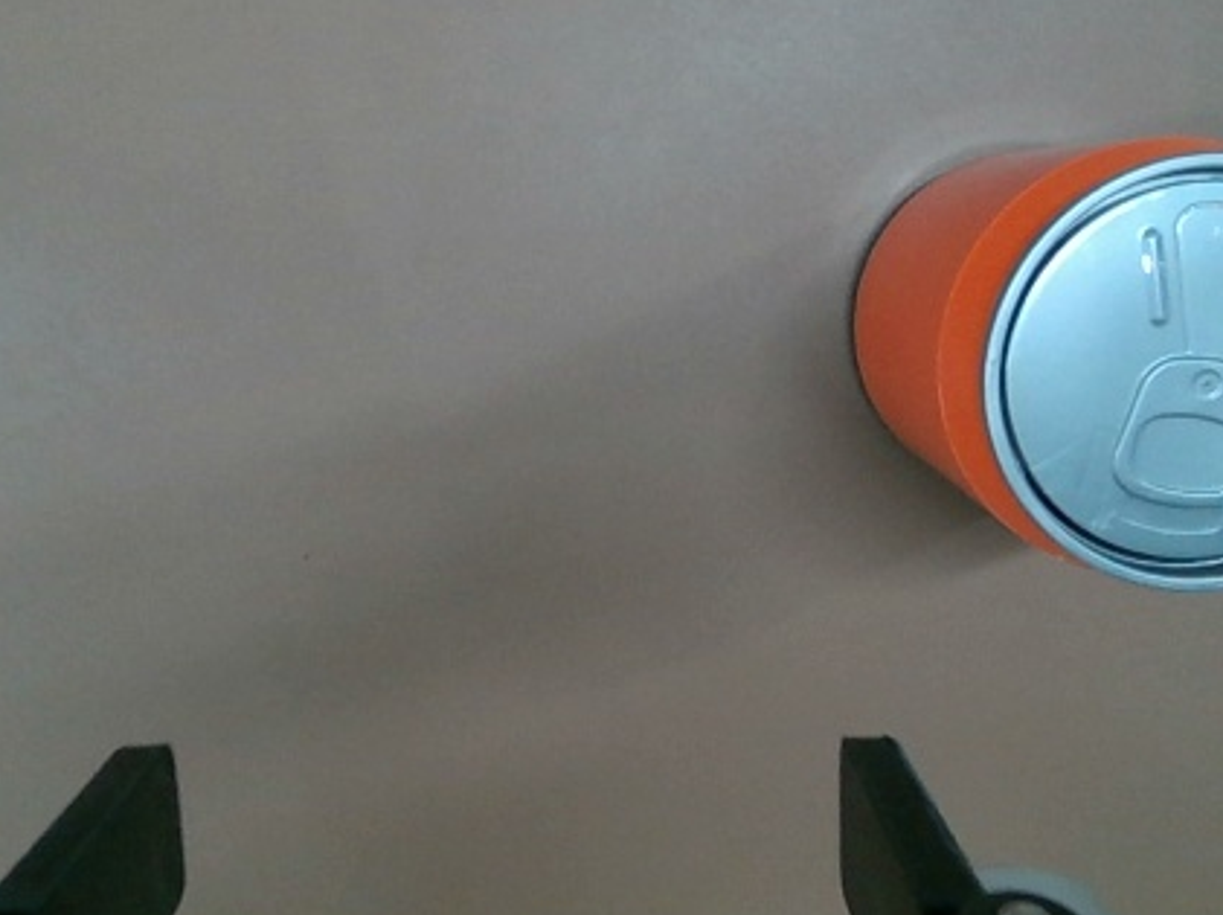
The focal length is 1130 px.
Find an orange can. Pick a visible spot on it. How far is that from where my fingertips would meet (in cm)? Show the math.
Where the fingertips would meet: at (511, 756), depth ~ 16.4 cm
Orange can: at (1154, 344), depth ~ 41.5 cm
Ahead = object depth - fingertip depth = 41.5 - 16.4 = 25.1 cm
Right of the fingertips ~ 22.2 cm
Down from the fingertips ~ -6.1 cm
Straight-line distance = sqrt(ahead**2 + right**2 + down**2) = sqrt(25.1**2 + 22.2**2 + (-6.1)**2) = 34.1 cm
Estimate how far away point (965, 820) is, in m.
0.657
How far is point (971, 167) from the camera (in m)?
0.571
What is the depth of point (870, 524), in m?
0.637
